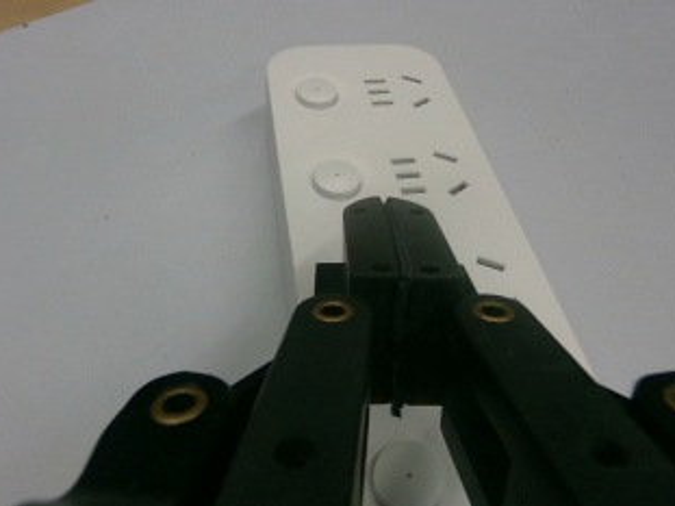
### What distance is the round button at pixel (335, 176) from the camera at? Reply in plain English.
In this image, the depth of the round button at pixel (335, 176) is roughly 144 mm.

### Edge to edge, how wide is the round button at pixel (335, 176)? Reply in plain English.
Side to side, the width of the round button at pixel (335, 176) is about 15 mm.

